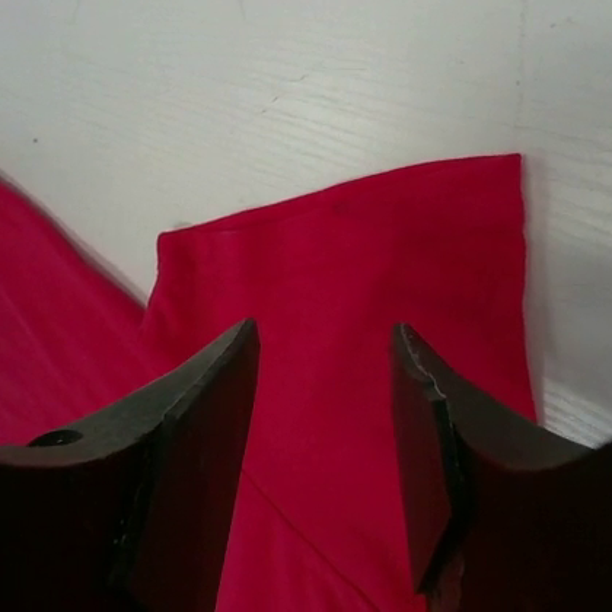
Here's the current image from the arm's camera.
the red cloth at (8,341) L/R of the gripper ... Left
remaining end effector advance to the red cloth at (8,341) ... 11.3 cm
